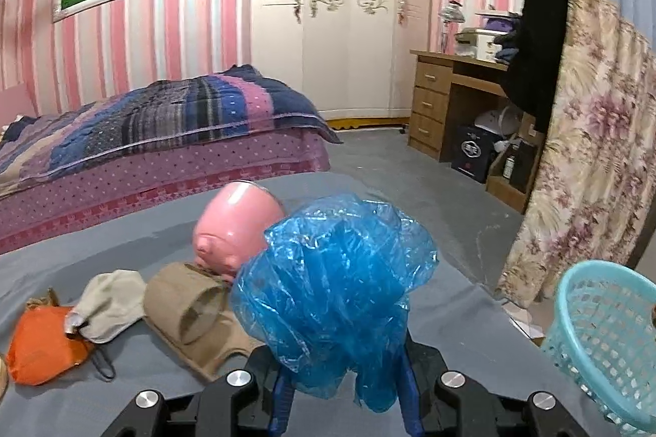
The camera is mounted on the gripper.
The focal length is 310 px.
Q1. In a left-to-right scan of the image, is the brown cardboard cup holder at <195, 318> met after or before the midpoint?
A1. before

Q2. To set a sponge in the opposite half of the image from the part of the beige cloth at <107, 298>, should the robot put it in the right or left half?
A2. right

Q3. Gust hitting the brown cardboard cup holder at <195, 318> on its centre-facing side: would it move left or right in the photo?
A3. left

